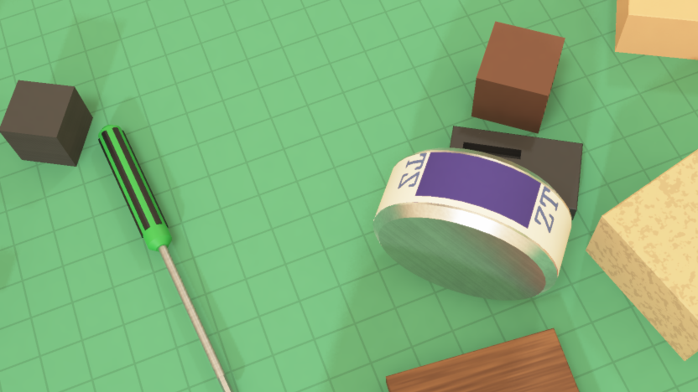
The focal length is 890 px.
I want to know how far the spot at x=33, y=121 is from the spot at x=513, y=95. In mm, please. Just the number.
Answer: 244
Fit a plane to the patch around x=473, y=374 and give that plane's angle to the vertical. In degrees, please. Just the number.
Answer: 90
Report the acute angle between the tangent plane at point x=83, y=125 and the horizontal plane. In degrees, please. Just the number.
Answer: 90
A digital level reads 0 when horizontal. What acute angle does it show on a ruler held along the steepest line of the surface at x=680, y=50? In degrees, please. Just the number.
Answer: 90
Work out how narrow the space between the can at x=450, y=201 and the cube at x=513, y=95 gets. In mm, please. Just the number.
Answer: 65
